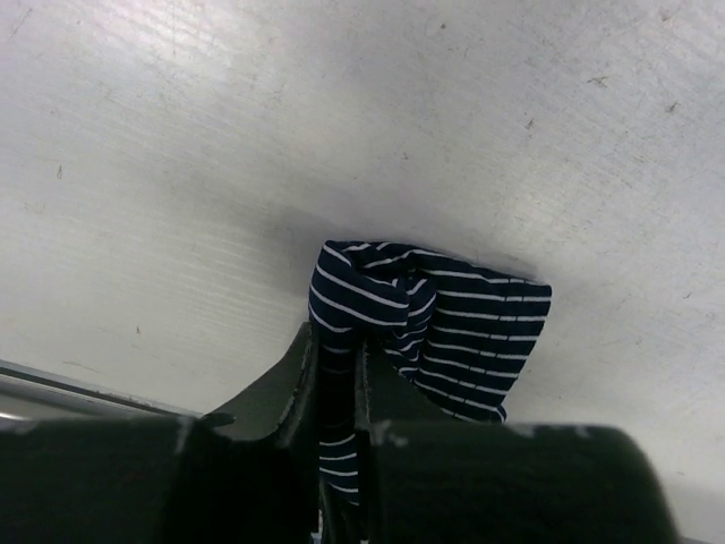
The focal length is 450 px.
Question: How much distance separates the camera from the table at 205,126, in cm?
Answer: 12.6 centimeters

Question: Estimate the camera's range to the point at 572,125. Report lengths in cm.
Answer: 12.7 centimeters

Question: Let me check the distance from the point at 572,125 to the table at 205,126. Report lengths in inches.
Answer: 4.1 inches

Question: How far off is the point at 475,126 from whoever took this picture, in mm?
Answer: 127 millimeters

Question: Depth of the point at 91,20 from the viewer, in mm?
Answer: 110 millimeters

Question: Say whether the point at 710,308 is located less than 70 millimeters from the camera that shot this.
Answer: no

